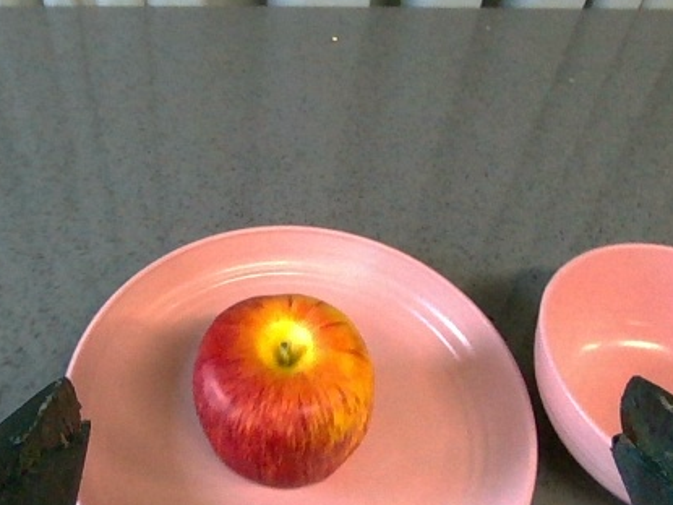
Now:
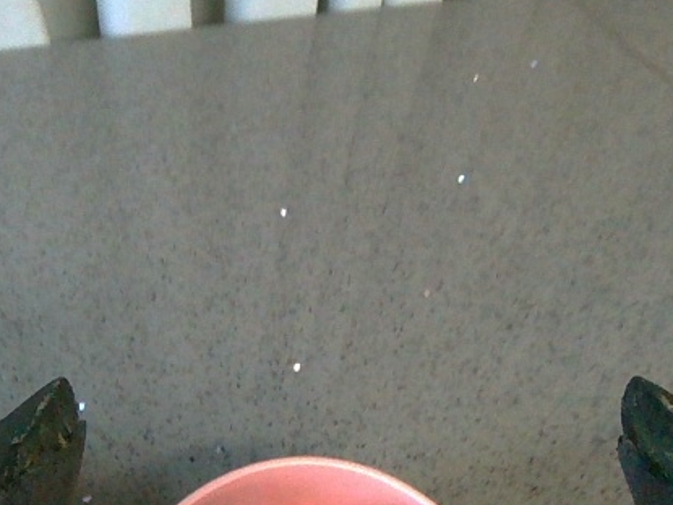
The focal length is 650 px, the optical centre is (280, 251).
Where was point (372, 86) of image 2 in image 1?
[639, 63]
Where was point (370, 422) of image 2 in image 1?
hidden
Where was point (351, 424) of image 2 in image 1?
hidden
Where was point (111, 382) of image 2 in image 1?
[465, 220]
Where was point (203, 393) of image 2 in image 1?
[536, 238]
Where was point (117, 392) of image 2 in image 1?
[472, 226]
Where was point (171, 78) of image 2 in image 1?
[470, 40]
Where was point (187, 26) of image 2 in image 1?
[476, 6]
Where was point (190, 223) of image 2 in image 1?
[505, 134]
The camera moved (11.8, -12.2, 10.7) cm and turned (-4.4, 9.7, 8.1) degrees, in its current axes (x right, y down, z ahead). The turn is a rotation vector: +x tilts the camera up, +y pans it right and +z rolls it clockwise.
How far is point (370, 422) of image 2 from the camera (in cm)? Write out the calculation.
Match in image 1: hidden, so can't triangulate
Depth by eye: about 29.7 cm
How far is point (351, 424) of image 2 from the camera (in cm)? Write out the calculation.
Match in image 1: hidden, so can't triangulate
Depth by eye: about 29.6 cm
